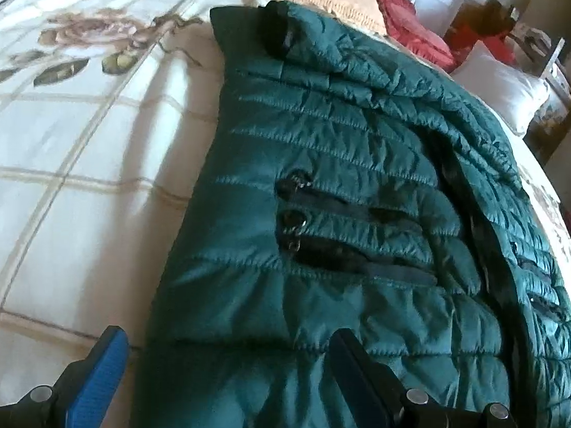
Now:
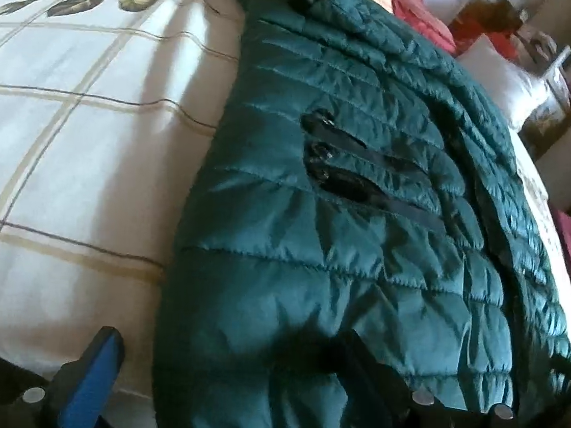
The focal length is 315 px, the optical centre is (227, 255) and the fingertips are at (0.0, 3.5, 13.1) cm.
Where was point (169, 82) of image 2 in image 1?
[145, 157]
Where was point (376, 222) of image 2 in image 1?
[351, 291]
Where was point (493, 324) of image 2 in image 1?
[486, 378]
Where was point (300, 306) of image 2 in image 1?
[263, 391]
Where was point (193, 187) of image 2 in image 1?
[162, 278]
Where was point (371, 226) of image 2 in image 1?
[345, 296]
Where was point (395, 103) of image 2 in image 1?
[382, 144]
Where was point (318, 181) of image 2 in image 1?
[291, 254]
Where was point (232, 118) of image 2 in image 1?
[201, 197]
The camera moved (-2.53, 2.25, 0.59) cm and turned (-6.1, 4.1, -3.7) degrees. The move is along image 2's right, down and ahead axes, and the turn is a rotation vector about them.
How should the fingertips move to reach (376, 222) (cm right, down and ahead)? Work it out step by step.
In image 1: (351, 291)
Lens distortion: too large to triangulate
Depth by eye ≈ 14.5 cm
Right of the camera ≈ 7.5 cm
Down from the camera ≈ -1.7 cm
From the fingertips = (right, down, depth) - fingertips = (7.5, -1.7, 14.5) - (0.0, 3.5, 13.1) = (7.5, -5.2, 1.4) cm
If I closed now, would that point be between the fingertips? no
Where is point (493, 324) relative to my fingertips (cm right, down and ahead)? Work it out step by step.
In image 1: (486, 378)
Lens distortion: too large to triangulate
Depth by eye ≈ 13.6 cm
Right of the camera ≈ 16.1 cm
Down from the camera ≈ 4.2 cm
From the fingertips = (right, down, depth) - fingertips = (16.1, 4.2, 13.6) - (0.0, 3.5, 13.1) = (16.1, 0.7, 0.5) cm
If I closed now, would that point be between the fingertips? no
